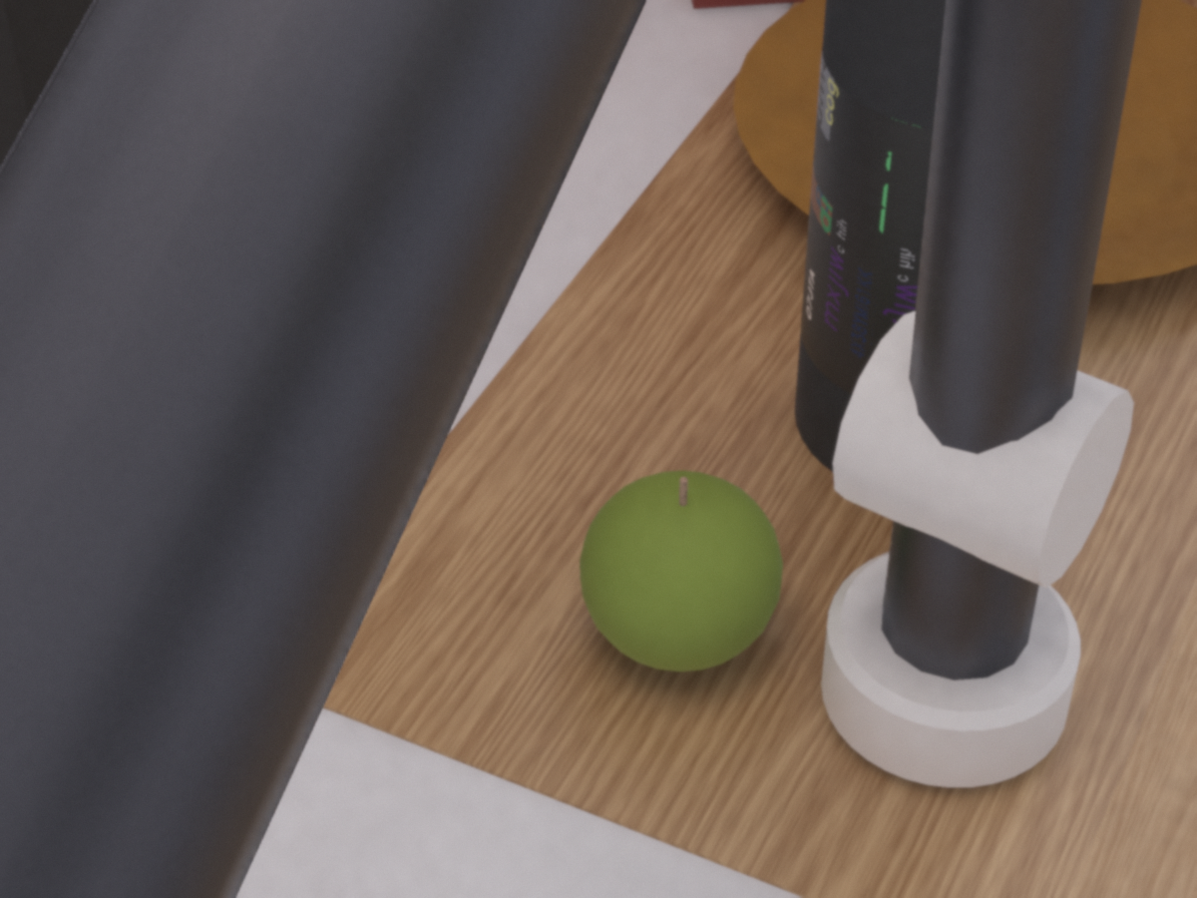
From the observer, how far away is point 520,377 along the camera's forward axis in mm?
809

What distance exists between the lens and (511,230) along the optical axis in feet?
0.626

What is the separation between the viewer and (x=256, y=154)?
0.175 meters

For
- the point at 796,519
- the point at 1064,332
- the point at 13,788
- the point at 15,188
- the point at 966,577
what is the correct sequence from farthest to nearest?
the point at 796,519, the point at 966,577, the point at 1064,332, the point at 15,188, the point at 13,788

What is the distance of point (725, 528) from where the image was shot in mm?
670

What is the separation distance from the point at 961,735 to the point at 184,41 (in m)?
0.503

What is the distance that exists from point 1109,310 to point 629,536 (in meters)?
0.263

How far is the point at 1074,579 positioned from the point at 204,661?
23.51 inches

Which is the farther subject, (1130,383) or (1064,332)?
(1130,383)

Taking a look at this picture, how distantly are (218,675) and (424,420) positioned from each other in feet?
0.098

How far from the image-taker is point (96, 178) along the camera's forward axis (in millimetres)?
174

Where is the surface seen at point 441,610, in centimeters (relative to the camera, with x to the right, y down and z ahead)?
(-5.2, 5.4, 72.3)

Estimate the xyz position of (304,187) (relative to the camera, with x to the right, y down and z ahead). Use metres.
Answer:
(-0.024, -0.021, 0.175)

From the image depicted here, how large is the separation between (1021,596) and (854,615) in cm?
5.9

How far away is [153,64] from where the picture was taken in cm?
17.8

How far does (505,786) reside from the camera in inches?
26.42

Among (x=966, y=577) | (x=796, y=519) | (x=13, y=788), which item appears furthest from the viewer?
(x=796, y=519)

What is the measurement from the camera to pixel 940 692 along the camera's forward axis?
2.132 feet

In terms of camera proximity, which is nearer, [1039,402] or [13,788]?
[13,788]

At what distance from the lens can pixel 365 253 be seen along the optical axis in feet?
0.581

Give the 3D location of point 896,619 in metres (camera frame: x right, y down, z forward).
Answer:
(0.090, 0.051, 0.654)

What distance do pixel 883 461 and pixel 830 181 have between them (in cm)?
13.1
